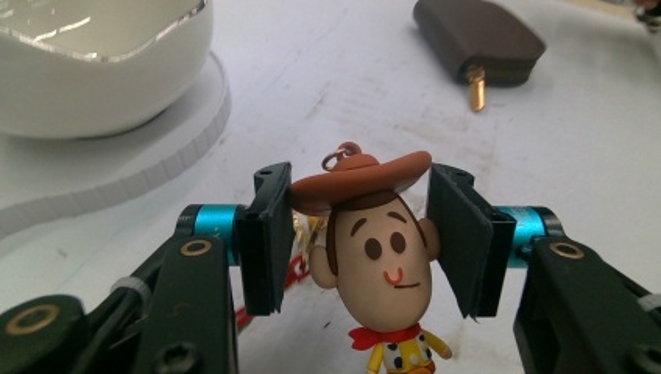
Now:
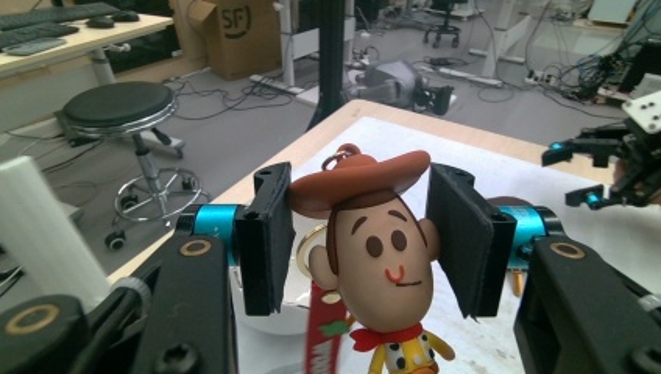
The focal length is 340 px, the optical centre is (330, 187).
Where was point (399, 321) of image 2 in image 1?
on the gripper
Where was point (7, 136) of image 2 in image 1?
out of view
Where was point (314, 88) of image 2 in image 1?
out of view
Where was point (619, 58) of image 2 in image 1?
out of view
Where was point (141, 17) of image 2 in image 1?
out of view
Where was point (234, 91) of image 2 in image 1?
out of view
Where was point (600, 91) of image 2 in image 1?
out of view
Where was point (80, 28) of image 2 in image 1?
out of view
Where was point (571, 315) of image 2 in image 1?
on the gripper
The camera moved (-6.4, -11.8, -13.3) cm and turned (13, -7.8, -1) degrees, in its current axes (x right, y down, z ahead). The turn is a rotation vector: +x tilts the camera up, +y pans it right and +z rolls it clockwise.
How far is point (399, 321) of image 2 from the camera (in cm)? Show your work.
Same point in image 1: it moves with the camera, so can't triangulate
Depth by eye ≈ 8.2 cm
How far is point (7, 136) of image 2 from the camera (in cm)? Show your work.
Same point in image 1: out of view, so can't triangulate
Depth by eye ≈ 180.2 cm
